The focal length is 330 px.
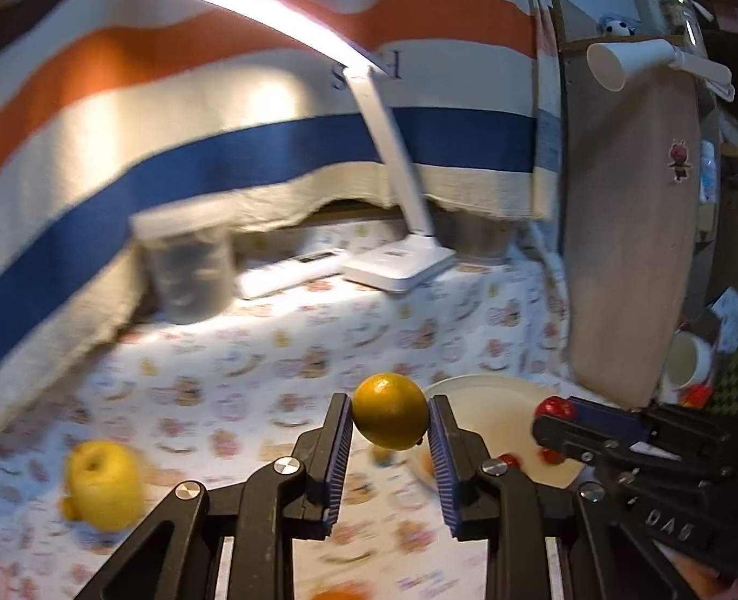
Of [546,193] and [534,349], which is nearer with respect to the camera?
[546,193]

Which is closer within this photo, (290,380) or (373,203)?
(290,380)

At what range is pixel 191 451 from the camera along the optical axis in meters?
0.287

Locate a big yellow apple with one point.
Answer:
(103, 484)

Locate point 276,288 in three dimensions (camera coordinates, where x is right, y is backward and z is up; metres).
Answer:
(-0.096, -0.335, 0.013)

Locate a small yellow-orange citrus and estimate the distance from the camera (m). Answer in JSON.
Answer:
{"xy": [390, 410], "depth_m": 0.107}

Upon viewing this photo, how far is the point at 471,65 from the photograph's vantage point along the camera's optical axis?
0.854 feet

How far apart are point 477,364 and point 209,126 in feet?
1.376

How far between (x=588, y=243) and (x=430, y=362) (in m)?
0.278

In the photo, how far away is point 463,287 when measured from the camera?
1.248 feet

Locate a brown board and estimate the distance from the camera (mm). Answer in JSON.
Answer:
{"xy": [631, 238], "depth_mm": 318}

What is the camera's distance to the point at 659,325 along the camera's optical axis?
295 millimetres

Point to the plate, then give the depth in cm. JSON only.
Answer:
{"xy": [485, 406], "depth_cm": 35.6}

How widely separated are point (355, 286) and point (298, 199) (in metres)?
0.112

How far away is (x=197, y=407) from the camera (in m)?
0.285

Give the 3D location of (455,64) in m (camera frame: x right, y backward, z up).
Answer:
(0.082, -0.263, 0.237)

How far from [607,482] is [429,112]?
33.3cm

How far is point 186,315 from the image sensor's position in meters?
0.276

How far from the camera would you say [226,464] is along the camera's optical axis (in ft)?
0.954

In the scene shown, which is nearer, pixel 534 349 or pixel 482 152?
pixel 482 152

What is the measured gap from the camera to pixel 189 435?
28.8 centimetres
